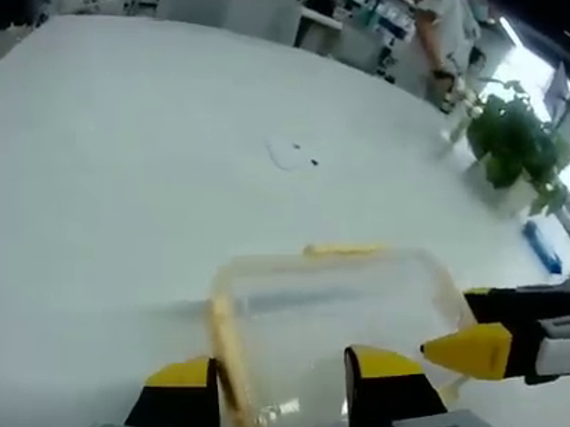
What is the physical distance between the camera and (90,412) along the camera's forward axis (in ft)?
0.361

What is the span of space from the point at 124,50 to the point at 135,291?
1.522 feet

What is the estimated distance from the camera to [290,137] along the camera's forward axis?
0.390 meters

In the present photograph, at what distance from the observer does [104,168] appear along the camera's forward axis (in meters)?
0.231

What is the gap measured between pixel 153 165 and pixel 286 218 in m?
0.138

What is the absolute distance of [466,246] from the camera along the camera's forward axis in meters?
0.396

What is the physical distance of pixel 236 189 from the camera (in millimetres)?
281

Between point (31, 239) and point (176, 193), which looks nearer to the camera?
point (31, 239)

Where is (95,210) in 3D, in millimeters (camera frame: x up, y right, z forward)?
(3, -152, 201)

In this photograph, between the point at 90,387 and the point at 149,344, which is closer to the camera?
the point at 90,387

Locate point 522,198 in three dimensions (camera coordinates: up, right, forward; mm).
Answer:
(37, 568, 534)

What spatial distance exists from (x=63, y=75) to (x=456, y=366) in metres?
0.534

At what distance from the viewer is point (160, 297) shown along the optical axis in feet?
0.592

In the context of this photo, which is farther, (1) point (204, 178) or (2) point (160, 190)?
(1) point (204, 178)

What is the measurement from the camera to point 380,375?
0.270 ft

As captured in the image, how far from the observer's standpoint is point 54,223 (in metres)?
0.176

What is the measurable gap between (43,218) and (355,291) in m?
0.258
